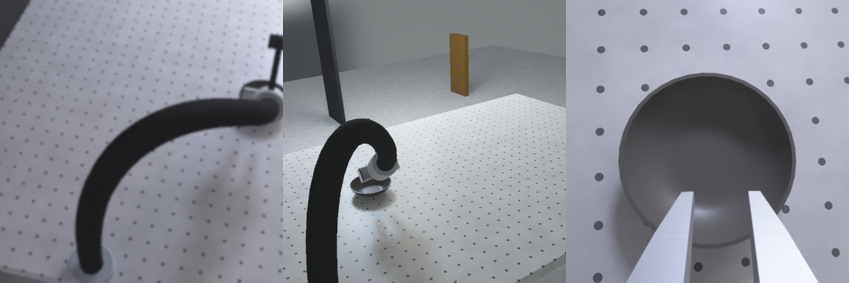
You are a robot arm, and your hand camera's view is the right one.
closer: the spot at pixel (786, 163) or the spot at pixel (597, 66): The spot at pixel (786, 163).
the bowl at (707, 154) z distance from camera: 21.8 centimetres.
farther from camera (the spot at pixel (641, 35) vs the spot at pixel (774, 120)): The spot at pixel (641, 35).
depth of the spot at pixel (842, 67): 24.3 centimetres.
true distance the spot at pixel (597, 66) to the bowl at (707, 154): 12.5 centimetres.
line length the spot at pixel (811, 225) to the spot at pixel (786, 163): 6.1 centimetres.
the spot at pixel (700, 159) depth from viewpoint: 21.7 centimetres.
